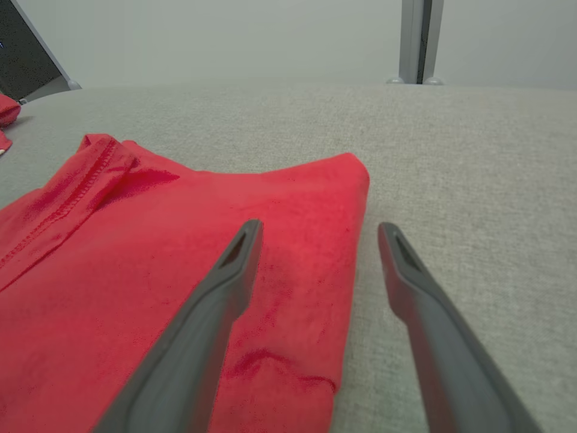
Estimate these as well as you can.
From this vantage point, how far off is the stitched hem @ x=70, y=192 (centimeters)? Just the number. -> 17.0
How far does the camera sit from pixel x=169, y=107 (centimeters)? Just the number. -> 33.7
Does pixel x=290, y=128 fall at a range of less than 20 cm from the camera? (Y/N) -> N
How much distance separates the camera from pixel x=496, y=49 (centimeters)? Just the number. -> 43.2
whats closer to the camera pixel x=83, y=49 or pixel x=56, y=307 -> pixel x=56, y=307
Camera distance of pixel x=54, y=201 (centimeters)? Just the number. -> 16.8
